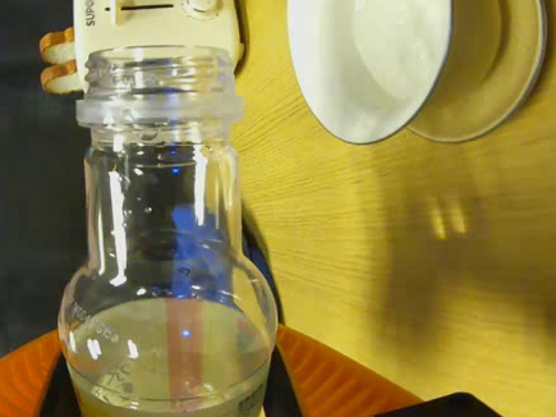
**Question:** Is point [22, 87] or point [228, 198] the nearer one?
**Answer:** Point [228, 198].

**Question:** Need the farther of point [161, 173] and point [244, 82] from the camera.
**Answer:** Point [244, 82].

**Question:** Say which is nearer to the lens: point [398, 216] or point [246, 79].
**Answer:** Point [398, 216].

